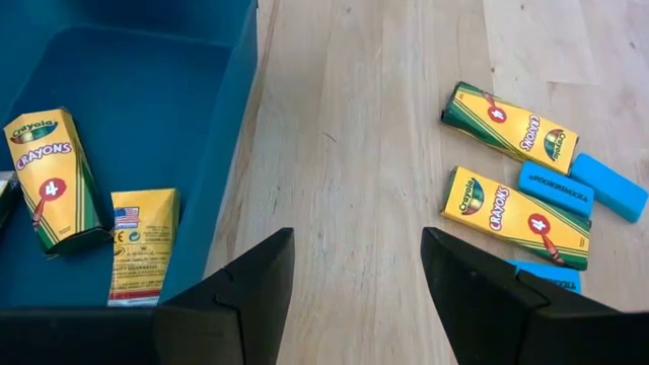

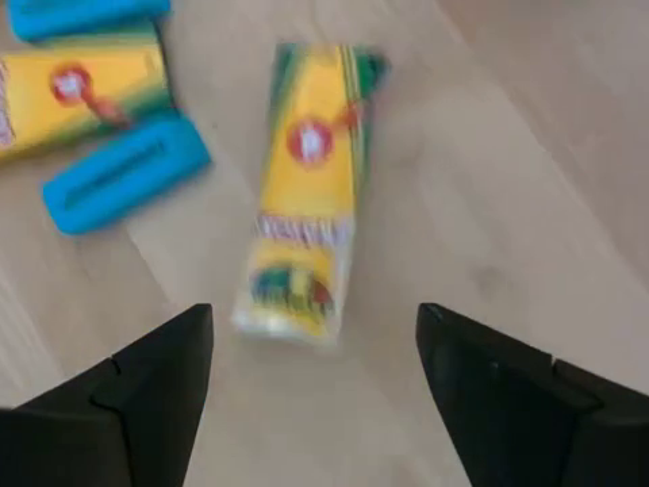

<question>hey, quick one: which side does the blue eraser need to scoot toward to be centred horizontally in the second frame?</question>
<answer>Right</answer>
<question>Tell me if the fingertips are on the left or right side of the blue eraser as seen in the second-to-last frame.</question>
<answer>Left</answer>
